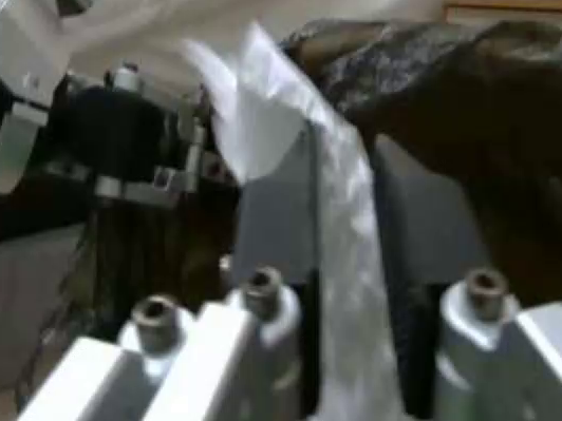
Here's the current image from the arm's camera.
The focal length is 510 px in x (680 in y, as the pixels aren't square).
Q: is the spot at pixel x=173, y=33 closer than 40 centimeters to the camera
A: No.
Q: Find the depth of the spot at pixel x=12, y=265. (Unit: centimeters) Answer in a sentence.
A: Along the camera's viewing axis, the spot at pixel x=12, y=265 is 72.1 centimeters out.
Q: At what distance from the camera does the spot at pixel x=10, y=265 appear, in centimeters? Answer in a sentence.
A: From where the picture was taken, the spot at pixel x=10, y=265 is about 72.1 centimeters away.
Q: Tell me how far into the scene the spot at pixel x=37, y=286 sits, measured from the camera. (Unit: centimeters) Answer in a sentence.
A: From the viewpoint of this photo, the spot at pixel x=37, y=286 is 73.6 centimeters away.
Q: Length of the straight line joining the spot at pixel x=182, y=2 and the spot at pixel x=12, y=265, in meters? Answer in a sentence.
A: The distance separating the spot at pixel x=182, y=2 and the spot at pixel x=12, y=265 is roughly 0.362 meters.
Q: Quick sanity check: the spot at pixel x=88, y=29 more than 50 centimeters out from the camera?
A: Yes.
